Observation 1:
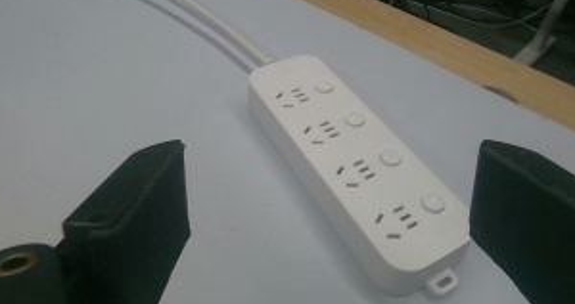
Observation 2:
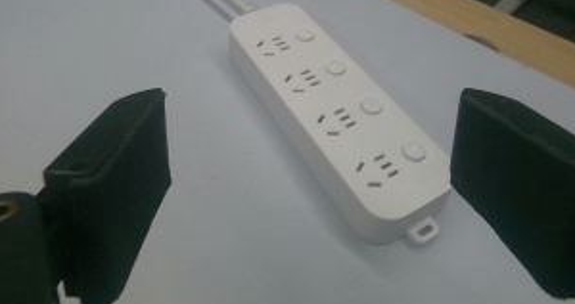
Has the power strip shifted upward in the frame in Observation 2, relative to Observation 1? yes
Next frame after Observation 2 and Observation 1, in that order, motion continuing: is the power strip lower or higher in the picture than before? lower
